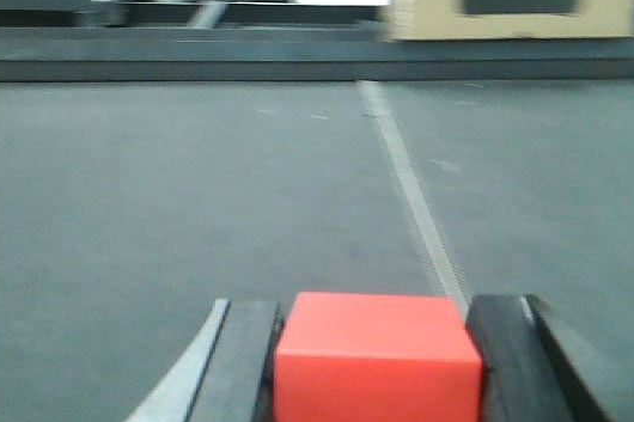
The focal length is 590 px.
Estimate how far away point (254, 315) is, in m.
0.103
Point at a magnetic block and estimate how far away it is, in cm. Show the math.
Location: (377, 375)
Endpoints: (274, 387), (480, 387)
Apparent span = 480 − 274 = 206 px
Actual span ≈ 3.2 cm
Distance from the camera = focal length × actual span ÷ apparent span = 590 × 3.2 ÷ 206 = 9.2 cm
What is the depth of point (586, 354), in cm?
9.4
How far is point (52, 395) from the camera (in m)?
0.420
